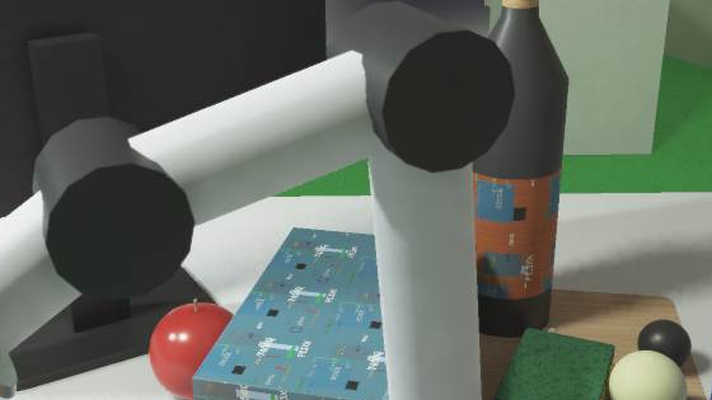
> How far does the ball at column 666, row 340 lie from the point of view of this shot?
79.3 centimeters.
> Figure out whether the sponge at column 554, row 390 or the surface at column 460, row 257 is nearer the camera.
The surface at column 460, row 257.
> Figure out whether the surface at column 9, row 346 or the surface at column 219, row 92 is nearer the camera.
The surface at column 9, row 346.
